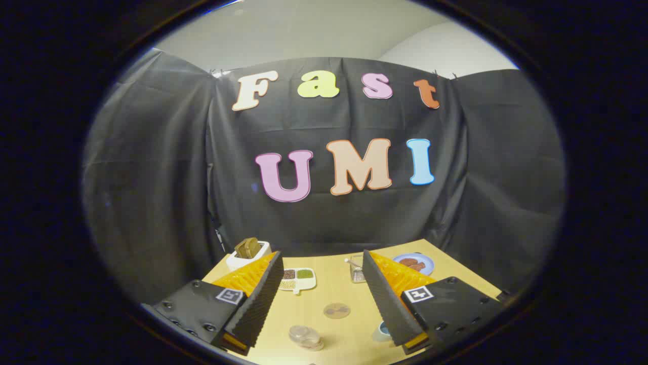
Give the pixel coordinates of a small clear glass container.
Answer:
[355, 268]

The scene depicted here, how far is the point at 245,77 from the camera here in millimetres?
690

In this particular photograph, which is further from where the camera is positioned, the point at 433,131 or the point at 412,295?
the point at 433,131

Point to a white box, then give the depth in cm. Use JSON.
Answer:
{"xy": [241, 260], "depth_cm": 46.5}

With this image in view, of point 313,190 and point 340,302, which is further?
point 313,190

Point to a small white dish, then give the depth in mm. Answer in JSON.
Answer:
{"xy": [297, 278], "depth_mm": 554}

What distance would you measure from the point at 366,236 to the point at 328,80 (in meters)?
1.023

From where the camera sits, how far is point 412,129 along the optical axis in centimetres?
81.8

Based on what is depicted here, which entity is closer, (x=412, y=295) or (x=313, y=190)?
(x=412, y=295)

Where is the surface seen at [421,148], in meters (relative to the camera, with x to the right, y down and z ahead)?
(0.550, -0.274, 0.836)

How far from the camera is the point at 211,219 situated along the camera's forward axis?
2.447 feet

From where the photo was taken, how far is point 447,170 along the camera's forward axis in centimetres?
84.2

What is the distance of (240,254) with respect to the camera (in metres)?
0.483

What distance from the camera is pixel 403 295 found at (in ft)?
0.215

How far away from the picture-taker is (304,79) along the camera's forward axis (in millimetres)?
722

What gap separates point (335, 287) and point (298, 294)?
0.143 m

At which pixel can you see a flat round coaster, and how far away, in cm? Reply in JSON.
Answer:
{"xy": [336, 310], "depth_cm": 38.0}

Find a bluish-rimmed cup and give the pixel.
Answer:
(382, 331)

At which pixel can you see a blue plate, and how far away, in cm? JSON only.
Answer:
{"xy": [429, 263], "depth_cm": 55.0}

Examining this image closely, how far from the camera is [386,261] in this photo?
11.6 centimetres

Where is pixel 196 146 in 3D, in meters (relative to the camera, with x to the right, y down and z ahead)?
(-0.722, -0.269, 0.666)

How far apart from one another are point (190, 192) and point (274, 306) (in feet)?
2.385

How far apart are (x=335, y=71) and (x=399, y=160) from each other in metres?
0.700
